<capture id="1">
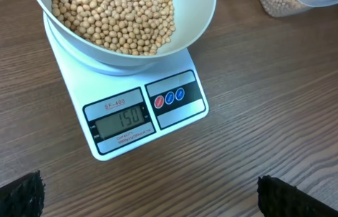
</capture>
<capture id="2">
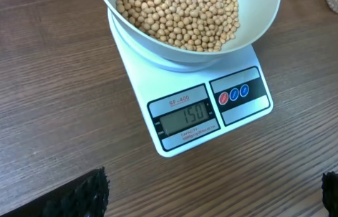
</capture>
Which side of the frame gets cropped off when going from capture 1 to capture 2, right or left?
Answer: Right
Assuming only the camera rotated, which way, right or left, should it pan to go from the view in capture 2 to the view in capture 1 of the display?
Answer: Right
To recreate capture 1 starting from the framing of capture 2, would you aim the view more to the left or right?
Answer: Right
